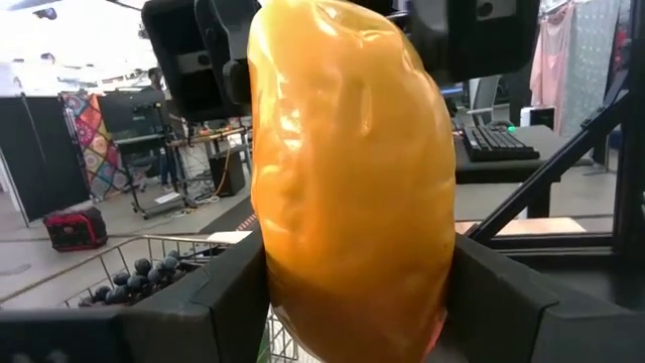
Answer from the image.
[request] Would the spot at <256, 270> be more than 200 millimetres from the camera in this shot?
[1] Yes
[2] No
[reply] 2
[request] Would the spot at <363, 207> be more than 31 millimetres from the camera in this shot?
[1] No
[2] Yes
[reply] 2
[request] Would the spot at <605, 274> be more than 600 millimetres from the camera in this shot?
[1] No
[2] Yes
[reply] 1
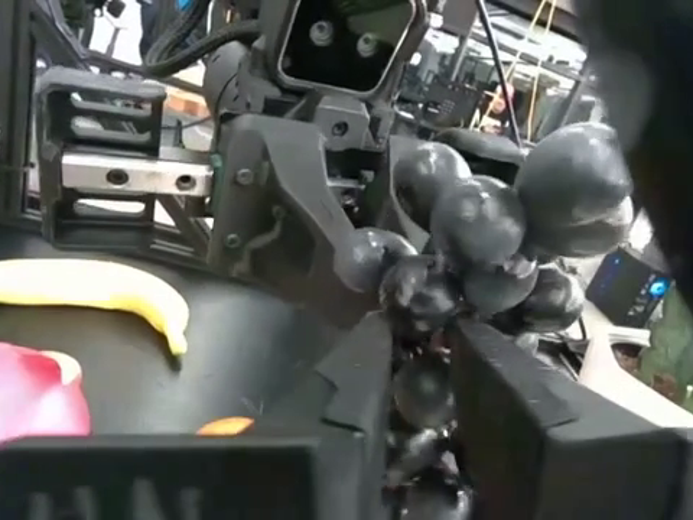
[request] Would the spot at <107, 237> be more than 82 millimetres from the camera in this shot?
[1] Yes
[2] No
[reply] 1
[request] Would the spot at <273, 356> be more than 200 millimetres from the camera in this shot?
[1] Yes
[2] No
[reply] 1
[request] Would the spot at <448, 397> be more than 230 millimetres from the camera in this shot?
[1] No
[2] Yes
[reply] 1
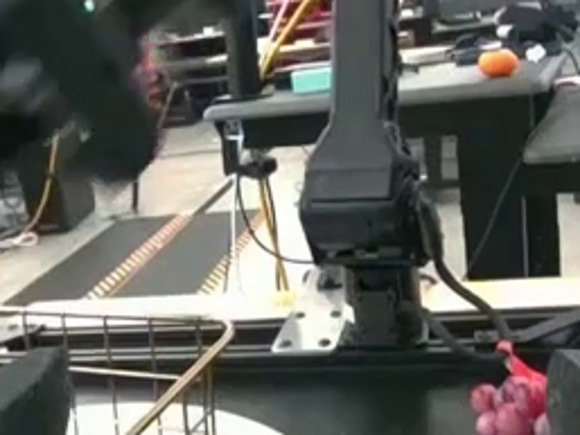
[request] Would the spot at <405, 404> be more than 900 millimetres from the camera in this shot?
[1] No
[2] Yes
[reply] 1
[request] Would the spot at <513, 127> be more than 400 millimetres from the camera in this shot?
[1] Yes
[2] No
[reply] 1
[request] Would the spot at <319, 282> be more than 300 millimetres from the camera in this shot?
[1] No
[2] Yes
[reply] 2
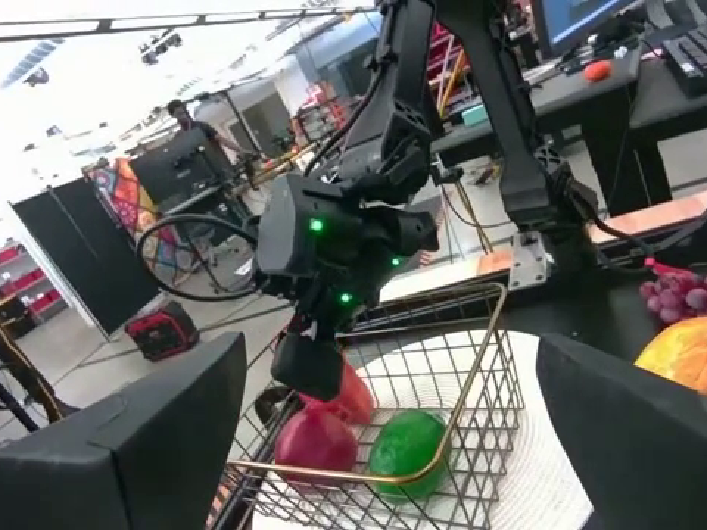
[request] Would the spot at <517, 460> be more than 240 millimetres from the camera in this shot?
[1] No
[2] Yes
[reply] 2
[request] Would the spot at <410, 149> be more than 740 millimetres from the camera in this shot?
[1] No
[2] Yes
[reply] 1
[request] Would the spot at <682, 376> be more than 700 millimetres from the camera in this shot?
[1] No
[2] Yes
[reply] 1
